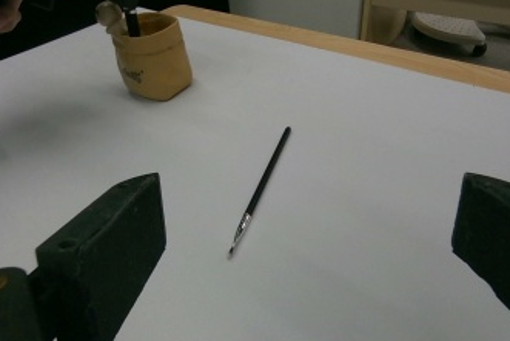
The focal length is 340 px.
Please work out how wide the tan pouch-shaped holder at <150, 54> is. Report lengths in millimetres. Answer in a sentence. To fit around the tan pouch-shaped holder at <150, 54>, the fingers should spread 77 mm.
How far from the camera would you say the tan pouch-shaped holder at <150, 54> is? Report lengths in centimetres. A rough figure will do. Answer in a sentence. From where the picture was taken, the tan pouch-shaped holder at <150, 54> is about 35 cm away.
